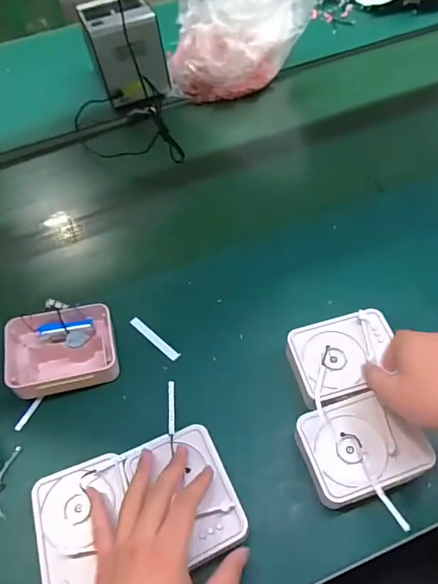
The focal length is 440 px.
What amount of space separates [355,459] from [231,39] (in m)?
0.774

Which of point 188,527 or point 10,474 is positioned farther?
point 10,474

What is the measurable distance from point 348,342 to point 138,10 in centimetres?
69.6

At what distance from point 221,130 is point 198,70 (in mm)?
119

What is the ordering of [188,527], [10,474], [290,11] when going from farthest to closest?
[290,11]
[10,474]
[188,527]

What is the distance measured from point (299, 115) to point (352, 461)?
2.612 ft

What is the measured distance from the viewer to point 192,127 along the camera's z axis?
0.921m

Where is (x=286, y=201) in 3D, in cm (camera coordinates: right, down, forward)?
(14.5, -19.3, 93.4)

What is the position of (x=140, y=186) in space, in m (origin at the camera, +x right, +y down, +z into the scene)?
(-0.148, -0.199, 0.846)

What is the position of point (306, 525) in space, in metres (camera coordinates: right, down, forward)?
(0.094, 0.250, 0.452)

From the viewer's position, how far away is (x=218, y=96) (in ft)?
2.953

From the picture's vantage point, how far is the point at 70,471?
0.465 m

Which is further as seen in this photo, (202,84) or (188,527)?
(202,84)

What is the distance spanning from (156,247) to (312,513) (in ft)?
1.913

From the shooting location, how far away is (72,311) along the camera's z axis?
1.890 ft

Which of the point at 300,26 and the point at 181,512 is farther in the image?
the point at 300,26

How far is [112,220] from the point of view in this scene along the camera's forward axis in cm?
85.1

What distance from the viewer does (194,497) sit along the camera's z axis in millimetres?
405

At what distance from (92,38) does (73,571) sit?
31.84 inches

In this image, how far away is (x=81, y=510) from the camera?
44.1 centimetres

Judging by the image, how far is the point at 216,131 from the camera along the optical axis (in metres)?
0.936

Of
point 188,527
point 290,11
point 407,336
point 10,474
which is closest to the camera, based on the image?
point 188,527

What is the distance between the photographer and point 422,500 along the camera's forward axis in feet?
1.488
